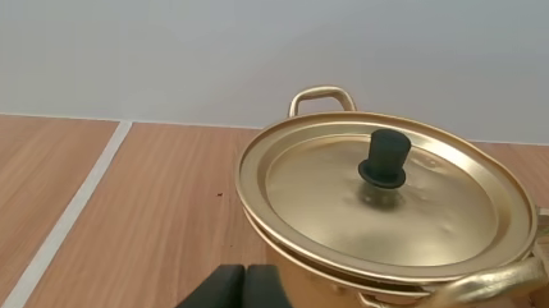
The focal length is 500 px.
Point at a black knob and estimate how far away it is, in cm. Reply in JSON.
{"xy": [389, 145], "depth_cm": 27.2}
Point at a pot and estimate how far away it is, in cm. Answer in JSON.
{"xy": [392, 226], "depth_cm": 25.3}
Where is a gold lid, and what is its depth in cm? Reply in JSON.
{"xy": [461, 217], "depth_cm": 26.9}
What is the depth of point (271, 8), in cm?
43.5
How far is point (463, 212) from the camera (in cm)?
27.3
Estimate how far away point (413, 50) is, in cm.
45.6
